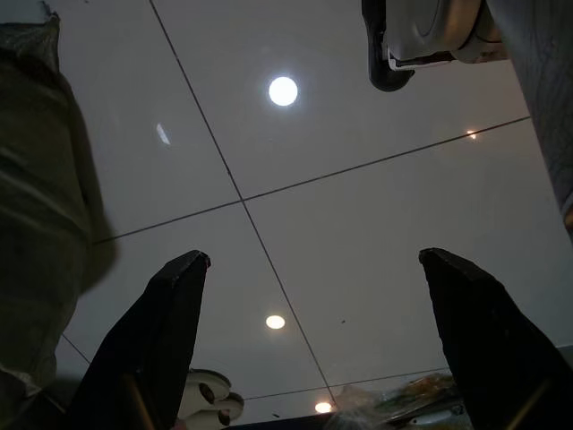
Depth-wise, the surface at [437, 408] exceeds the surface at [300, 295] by 12 centimetres.
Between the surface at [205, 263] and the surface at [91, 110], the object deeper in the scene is the surface at [91, 110].
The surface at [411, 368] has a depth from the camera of 90 centimetres.
